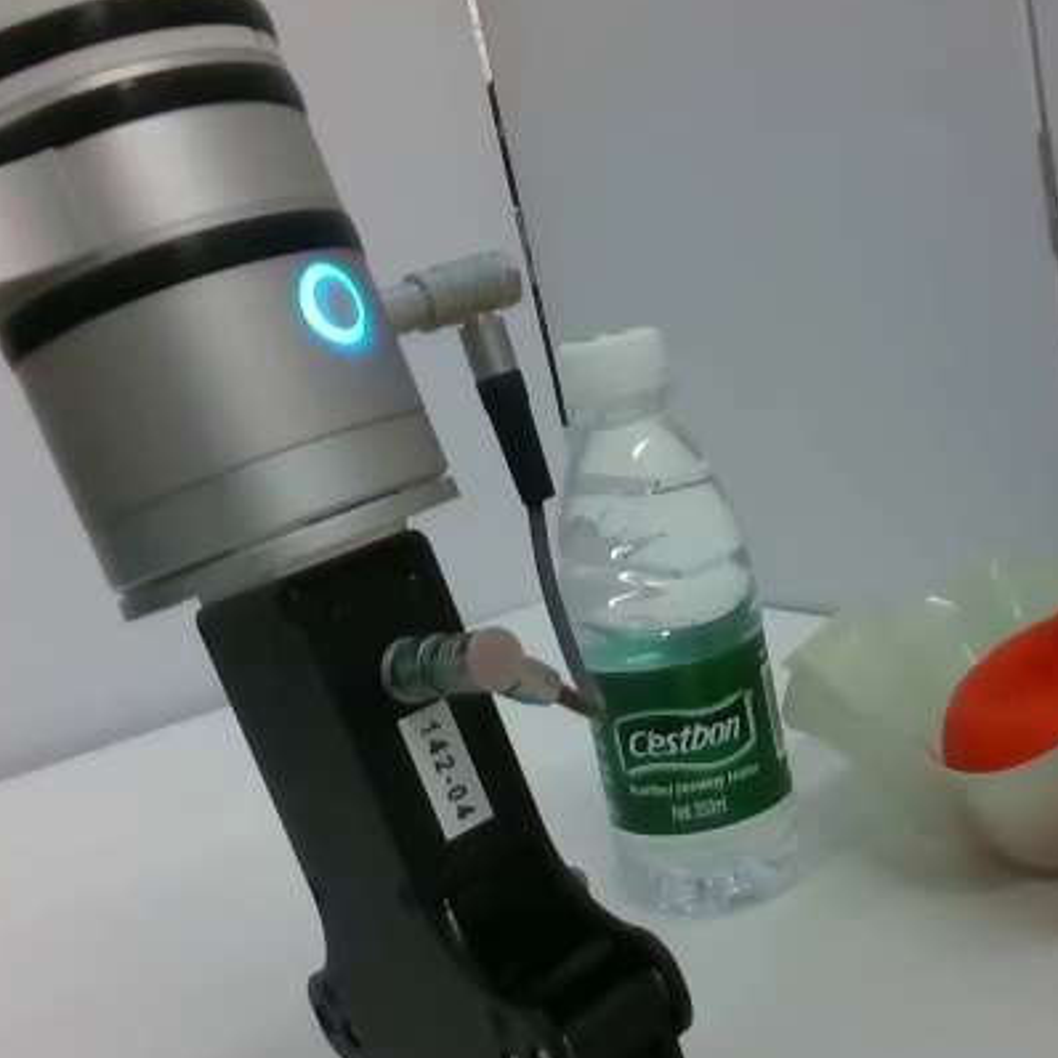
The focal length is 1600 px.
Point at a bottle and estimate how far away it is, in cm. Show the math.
Location: (657, 583)
Edges: (607, 336), (726, 911)
Size in the image = √((726 - 607)² + (911 - 336)²) = 587 px
Actual size ≈ 17.8 cm
Distance = focal length · actual size / size in the image = 1600 · 17.8 / 587 = 48.5 cm
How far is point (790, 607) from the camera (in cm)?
84.6
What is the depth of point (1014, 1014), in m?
0.409
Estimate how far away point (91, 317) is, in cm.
22.8
